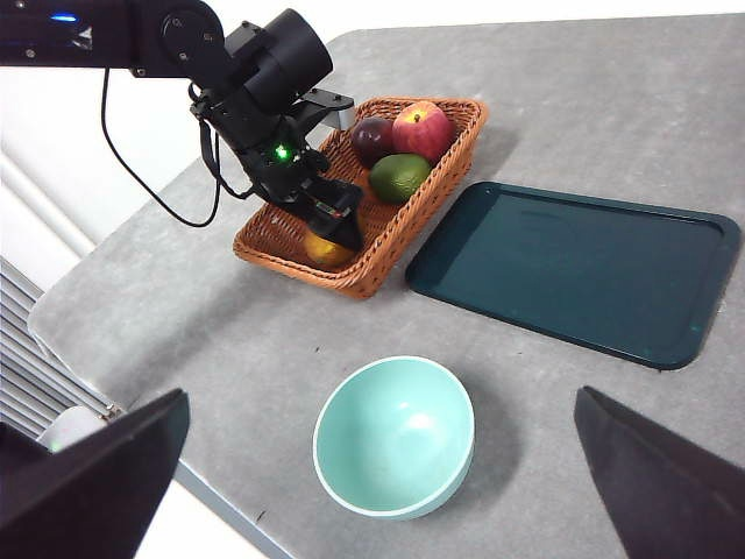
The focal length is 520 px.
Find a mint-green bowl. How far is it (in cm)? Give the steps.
Pixel: (396, 437)
Endpoints: (393, 356), (393, 518)
Size in pixels = 518 − 356 = 162 px
True size ≈ 12.0 cm
Depth = focal length × true size ÷ size in pixels = 520 × 12.0 ÷ 162 = 38.5 cm
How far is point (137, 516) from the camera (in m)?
0.102
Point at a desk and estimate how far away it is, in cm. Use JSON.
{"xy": [559, 432], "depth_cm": 38.8}
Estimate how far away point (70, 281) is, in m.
0.762
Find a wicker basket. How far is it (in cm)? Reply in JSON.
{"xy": [375, 266], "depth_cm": 51.6}
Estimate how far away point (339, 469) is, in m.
0.384
